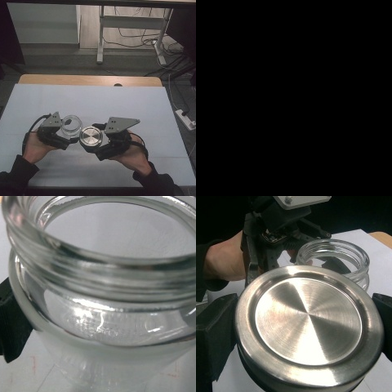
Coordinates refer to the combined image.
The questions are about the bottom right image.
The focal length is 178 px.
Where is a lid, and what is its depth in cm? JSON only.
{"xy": [307, 318], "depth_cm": 8.0}
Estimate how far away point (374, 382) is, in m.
0.244
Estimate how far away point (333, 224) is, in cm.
108.2
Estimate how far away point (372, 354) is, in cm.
7.0
